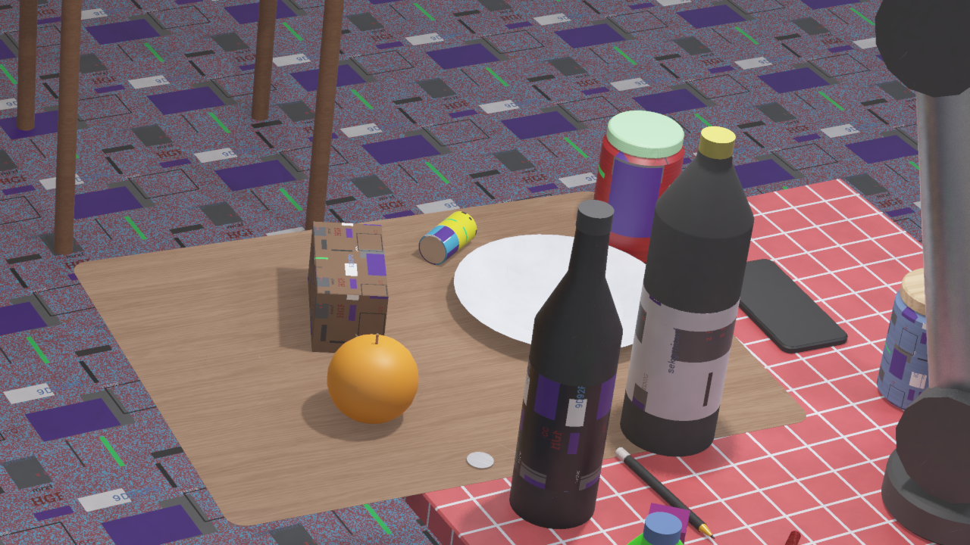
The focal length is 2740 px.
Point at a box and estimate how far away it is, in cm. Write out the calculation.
Position in the image: (345, 284)
Edges: (309, 288), (387, 283)
Apparent size = sqrt((387 - 309)^2 + (288 - 283)^2) = 78 px
Real size ≈ 7.4 cm
Distance = focal length * real size / apparent size = 2740 * 7.4 / 78 = 259.9 cm
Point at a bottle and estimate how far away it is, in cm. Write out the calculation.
Position in the image: (569, 385)
Edges: (529, 358), (616, 370)
Apparent size = sqrt((616 - 529)^2 + (370 - 358)^2) = 88 px
Real size ≈ 7.4 cm
Distance = focal length * real size / apparent size = 2740 * 7.4 / 88 = 230.4 cm
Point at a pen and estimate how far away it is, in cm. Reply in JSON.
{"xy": [661, 490], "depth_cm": 243.5}
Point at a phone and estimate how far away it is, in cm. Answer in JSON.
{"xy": [786, 310], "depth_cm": 272.3}
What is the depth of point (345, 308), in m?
2.557
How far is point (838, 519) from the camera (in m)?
2.441
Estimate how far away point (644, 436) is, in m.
2.494
